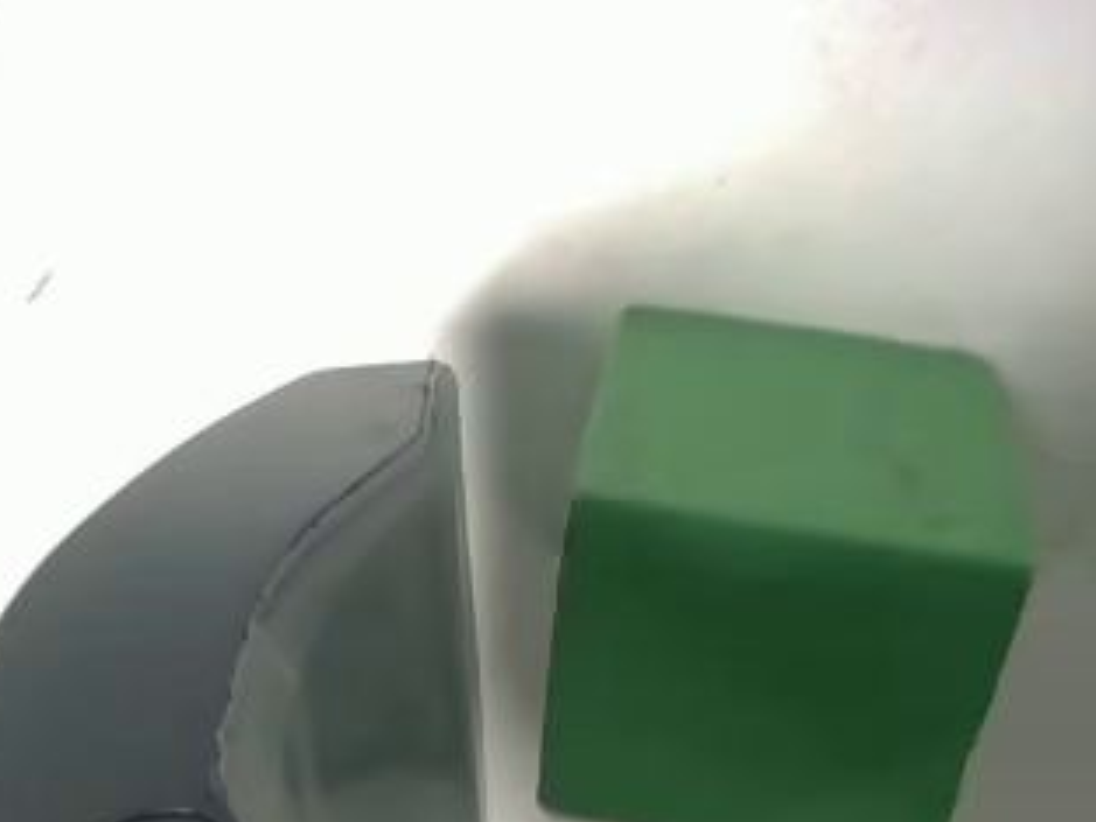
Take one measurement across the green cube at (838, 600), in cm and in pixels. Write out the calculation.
Actual size ≈ 3.9 cm
Edges: (560, 556), (1013, 629)
Apparent size = √((1013 - 560)² + (629 - 556)²) = 459 px
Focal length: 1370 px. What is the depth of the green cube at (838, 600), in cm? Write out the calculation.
Depth = focal length × actual size / apparent size = 1370 × 3.9 / 459 = 11.6 cm
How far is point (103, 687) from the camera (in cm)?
8.5
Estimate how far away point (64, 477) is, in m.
0.184
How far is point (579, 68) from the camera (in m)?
0.139
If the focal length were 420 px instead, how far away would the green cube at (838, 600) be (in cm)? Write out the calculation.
Depth = focal length × actual size / apparent size = 420 × 3.9 / 459 = 3.6 cm
